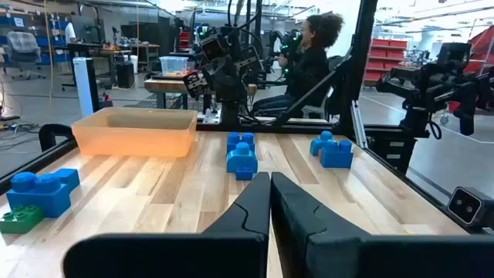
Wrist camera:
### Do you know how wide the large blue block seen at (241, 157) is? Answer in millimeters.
59

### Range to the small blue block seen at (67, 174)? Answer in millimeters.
401

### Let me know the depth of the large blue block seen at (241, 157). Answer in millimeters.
497

